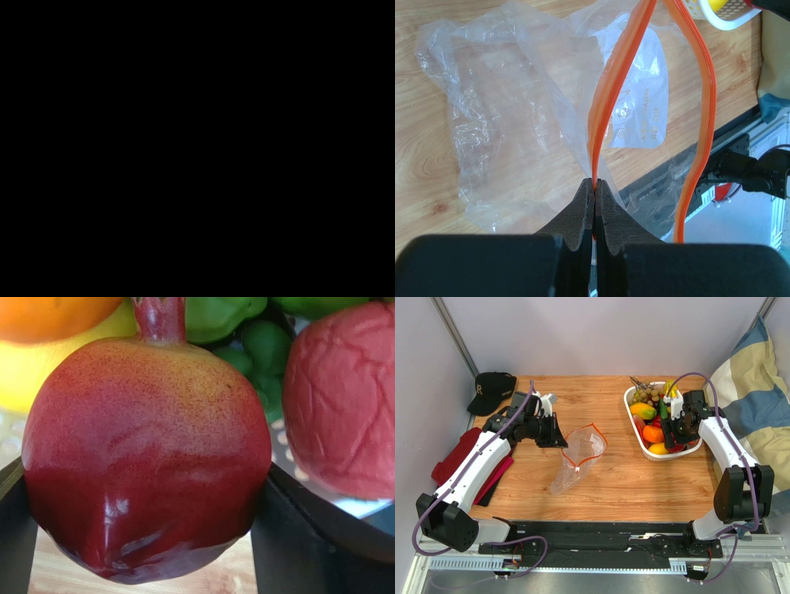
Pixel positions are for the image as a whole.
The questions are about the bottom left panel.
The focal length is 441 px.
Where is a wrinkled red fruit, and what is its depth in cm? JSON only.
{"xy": [391, 400], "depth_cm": 12.2}
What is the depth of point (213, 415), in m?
0.107
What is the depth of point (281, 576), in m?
0.099
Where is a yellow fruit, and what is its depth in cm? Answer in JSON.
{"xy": [3, 369], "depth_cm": 17.0}
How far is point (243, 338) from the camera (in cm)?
16.9
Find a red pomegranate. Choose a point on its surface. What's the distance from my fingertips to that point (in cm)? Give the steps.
Where the fingertips would meet: pixel (139, 464), depth ≈ 14.9 cm
Red pomegranate: pixel (146, 415), depth ≈ 10.3 cm
Forward = object depth − fingertip depth = 10.3 − 14.9 = -4.6 cm
Right of the fingertips ≈ 0.2 cm
Down from the fingertips ≈ -1.7 cm
Total distance = √(forward² + right² + down²) = √((-4.6)² + 0.2² + (-1.7)²) = 4.9 cm
